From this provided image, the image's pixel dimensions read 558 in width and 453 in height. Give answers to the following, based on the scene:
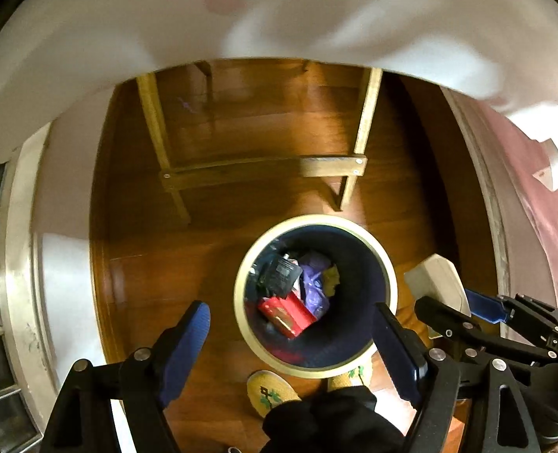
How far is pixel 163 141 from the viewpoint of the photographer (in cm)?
37.9

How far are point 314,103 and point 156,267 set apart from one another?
2.062 feet

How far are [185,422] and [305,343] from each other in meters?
0.42

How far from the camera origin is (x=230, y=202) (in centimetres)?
56.1

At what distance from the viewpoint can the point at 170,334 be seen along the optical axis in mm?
82

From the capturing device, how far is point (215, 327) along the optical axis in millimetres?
499

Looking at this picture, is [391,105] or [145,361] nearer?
[145,361]

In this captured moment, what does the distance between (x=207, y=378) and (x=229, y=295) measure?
0.705ft

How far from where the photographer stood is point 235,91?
0.65 metres

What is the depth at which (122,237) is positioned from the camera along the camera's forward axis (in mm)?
524

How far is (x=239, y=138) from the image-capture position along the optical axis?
24.33 inches

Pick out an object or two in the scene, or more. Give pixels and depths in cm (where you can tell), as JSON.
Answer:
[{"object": "purple bag", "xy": [316, 285], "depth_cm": 44.4}, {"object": "white cloth", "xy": [239, 23]}, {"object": "red box", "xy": [288, 316], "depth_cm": 41.0}, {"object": "carton", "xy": [441, 285]}]

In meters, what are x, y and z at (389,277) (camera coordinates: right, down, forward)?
(0.166, 0.075, 0.329)

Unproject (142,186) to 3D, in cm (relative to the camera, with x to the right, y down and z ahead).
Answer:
(-35.8, -11.0, 55.7)

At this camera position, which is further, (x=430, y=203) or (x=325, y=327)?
(x=430, y=203)

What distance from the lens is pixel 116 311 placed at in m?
0.48

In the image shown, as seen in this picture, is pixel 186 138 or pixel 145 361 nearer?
pixel 145 361

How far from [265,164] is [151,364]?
41.1 centimetres
